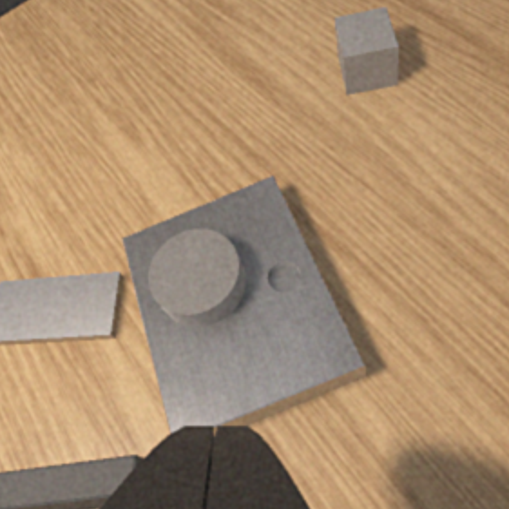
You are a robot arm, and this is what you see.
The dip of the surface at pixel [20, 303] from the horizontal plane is 0 deg.
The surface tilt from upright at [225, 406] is 90 deg.
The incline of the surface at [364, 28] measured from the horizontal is 0 deg.
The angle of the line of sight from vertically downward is 29 deg.
